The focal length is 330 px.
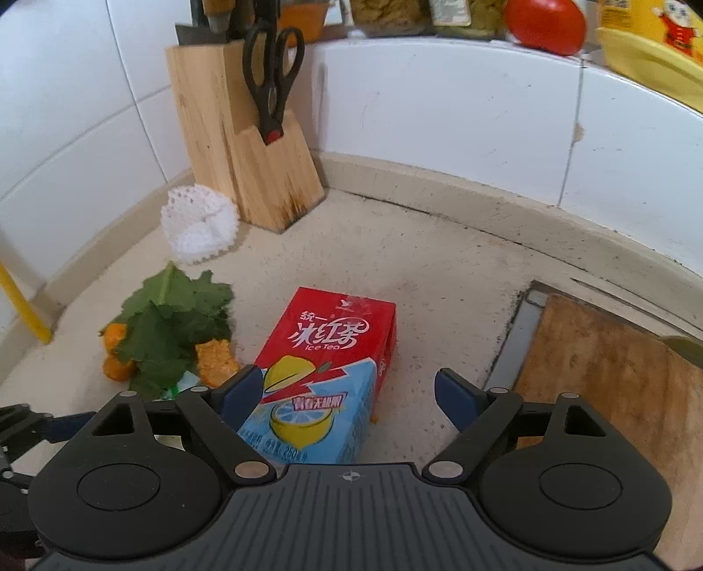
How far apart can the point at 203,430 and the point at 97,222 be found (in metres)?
0.414

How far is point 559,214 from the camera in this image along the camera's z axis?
0.228 m

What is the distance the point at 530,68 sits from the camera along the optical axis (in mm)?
170

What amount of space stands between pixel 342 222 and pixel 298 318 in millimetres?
158

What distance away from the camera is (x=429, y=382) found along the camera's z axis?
0.195 metres

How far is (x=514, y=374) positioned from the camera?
0.590ft

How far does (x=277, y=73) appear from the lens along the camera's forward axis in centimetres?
23.2

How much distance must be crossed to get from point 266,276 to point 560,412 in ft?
0.835

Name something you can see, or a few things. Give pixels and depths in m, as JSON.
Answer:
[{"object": "carton", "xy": [327, 377], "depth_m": 0.162}, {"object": "wooden cutting board", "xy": [615, 386], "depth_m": 0.140}]

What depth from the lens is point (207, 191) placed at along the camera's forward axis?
32.5 centimetres

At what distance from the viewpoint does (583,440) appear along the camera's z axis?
57 millimetres

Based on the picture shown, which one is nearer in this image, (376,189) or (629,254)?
(629,254)

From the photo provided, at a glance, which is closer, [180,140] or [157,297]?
[157,297]

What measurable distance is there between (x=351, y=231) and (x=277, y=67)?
0.561 feet

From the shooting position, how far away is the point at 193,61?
0.212m

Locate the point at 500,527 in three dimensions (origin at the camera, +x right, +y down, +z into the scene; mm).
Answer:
(24, 37, 39)

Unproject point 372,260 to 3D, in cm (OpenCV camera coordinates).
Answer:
(1.8, -3.0, 27.8)

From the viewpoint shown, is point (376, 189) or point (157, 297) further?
point (376, 189)
